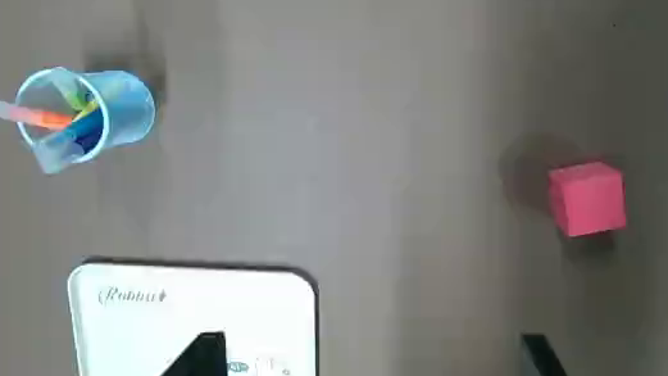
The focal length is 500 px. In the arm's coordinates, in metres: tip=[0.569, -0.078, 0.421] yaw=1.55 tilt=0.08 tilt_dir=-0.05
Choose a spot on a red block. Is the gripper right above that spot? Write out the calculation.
Red block: at (586, 193)
Where the gripper would land: (402, 146)
Gap right in the picture ~ 0.192 m
Gap up in the picture ~ -0.040 m
Picture right, in the arm's axes = (cos(yaw), sin(yaw)) = (cos(1.55), sin(1.55)) = (0.021, 1.000)
Picture up, in the arm's axes = (-sin(yaw), cos(yaw)) = (-1.000, 0.021)
Move = gap right * picture right + gap up * picture up = 0.192 * (0.021, 1.000) + (-0.040) * (-1.000, 0.021) = (0.044, 0.191) m
New position = tip + move = (0.569, -0.078) + (0.044, 0.191) = (0.613, 0.113) m
Length of the move = sqrt(0.044**2 + 0.191**2) = 0.196 m
Lined up (within 0.02 m)? 0.196 >= 0.02, so no
